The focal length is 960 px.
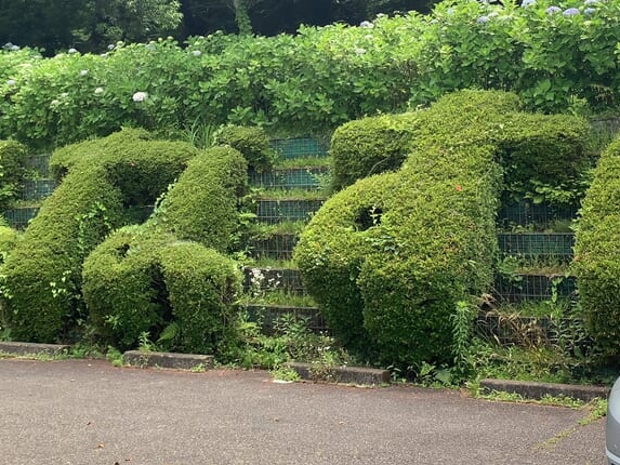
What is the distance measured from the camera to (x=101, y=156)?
11.2 m

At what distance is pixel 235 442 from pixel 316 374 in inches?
76.6

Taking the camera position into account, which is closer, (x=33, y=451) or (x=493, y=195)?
(x=33, y=451)

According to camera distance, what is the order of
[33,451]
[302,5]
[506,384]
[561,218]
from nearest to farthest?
1. [33,451]
2. [506,384]
3. [561,218]
4. [302,5]

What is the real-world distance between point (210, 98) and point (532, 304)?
5.22 metres

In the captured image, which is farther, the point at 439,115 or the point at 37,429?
the point at 439,115

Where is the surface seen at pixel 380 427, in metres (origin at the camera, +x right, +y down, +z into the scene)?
(0.47, 1.32, 6.73)

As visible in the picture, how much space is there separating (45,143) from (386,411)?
788cm

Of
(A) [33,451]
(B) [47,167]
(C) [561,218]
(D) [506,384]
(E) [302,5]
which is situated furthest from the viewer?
(E) [302,5]

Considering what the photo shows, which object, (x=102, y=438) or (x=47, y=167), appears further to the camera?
(x=47, y=167)

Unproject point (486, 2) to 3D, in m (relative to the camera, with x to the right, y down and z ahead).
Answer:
(1.90, -2.49, 10.35)

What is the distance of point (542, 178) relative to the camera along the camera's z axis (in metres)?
8.91

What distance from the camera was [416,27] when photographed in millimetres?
10932

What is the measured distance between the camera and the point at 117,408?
754cm

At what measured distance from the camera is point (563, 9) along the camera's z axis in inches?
381

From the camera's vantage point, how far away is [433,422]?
22.4ft

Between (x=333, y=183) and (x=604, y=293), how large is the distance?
139 inches

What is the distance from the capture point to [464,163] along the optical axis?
8717 mm

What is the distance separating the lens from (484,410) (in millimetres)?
7131

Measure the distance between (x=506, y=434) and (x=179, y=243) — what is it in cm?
415

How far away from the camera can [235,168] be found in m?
10.7

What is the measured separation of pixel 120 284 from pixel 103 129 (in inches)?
159

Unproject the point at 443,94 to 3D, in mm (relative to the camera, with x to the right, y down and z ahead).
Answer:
(1420, -1482, 10314)
